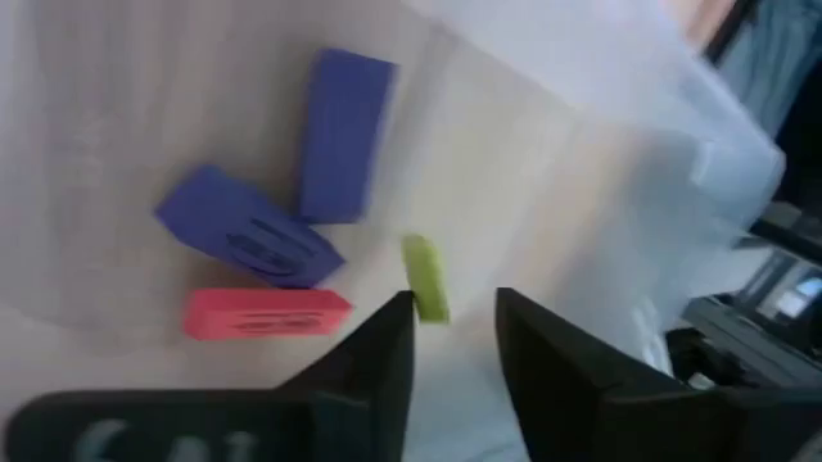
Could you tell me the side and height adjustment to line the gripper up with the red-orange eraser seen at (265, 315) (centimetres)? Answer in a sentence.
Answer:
Adjust 4.9 cm to the left and 0.1 cm down.
